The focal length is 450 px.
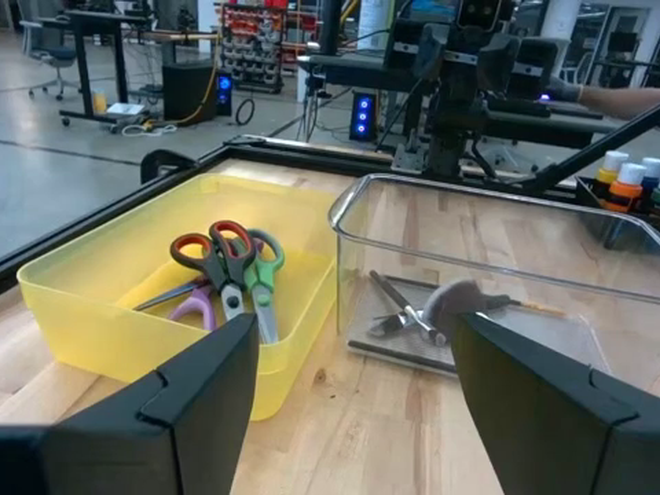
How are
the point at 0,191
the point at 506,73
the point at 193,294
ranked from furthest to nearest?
the point at 0,191
the point at 506,73
the point at 193,294

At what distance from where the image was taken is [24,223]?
235.4cm

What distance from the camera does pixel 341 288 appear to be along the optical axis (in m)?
0.315

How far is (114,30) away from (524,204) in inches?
165.41

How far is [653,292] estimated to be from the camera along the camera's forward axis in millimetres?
314

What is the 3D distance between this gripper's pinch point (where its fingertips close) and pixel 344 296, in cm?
21.0

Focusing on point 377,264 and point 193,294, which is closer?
point 377,264

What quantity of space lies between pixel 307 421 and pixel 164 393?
0.761ft

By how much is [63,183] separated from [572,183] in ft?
10.107

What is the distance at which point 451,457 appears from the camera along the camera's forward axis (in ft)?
0.873

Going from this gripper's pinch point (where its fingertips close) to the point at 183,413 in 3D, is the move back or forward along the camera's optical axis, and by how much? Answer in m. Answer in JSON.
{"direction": "back", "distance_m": 0.048}

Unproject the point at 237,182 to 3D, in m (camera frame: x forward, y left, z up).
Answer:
(0.492, 0.103, 0.072)

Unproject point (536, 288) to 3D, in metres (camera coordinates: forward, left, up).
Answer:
(0.277, -0.127, -0.025)

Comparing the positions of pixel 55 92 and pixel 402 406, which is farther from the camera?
pixel 55 92

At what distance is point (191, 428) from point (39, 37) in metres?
5.139

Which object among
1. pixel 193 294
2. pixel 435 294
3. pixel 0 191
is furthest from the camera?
pixel 0 191

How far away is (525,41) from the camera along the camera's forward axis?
0.508m

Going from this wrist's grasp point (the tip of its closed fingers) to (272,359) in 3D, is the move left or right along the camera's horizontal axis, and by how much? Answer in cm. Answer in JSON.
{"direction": "left", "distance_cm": 4.0}

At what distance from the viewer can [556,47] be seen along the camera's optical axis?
0.507m

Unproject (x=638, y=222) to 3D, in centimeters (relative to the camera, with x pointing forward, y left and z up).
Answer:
(35.5, -24.3, 2.0)

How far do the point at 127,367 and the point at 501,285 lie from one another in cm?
24.5

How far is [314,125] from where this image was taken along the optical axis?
4.481 feet

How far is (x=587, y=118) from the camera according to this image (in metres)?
1.150

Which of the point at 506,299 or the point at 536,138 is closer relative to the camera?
the point at 506,299

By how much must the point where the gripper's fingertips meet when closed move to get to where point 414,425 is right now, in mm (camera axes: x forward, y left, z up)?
(175, -47, -94)

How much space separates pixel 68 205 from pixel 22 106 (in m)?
2.819

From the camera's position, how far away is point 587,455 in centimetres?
6.3
